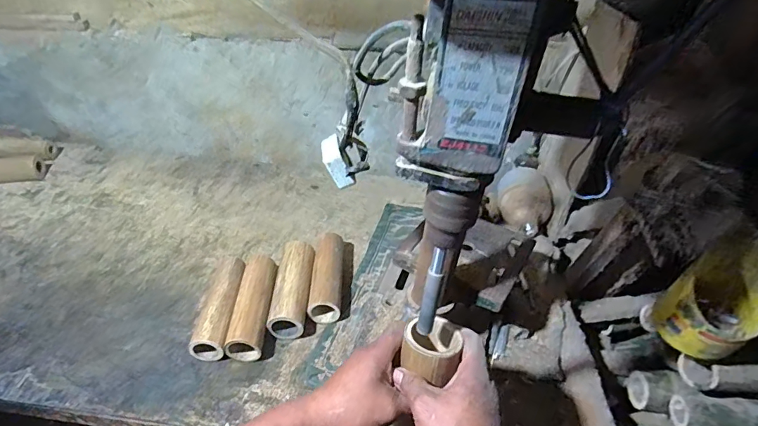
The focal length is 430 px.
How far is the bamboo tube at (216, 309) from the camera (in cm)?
69.8
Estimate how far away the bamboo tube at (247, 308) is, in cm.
69.4
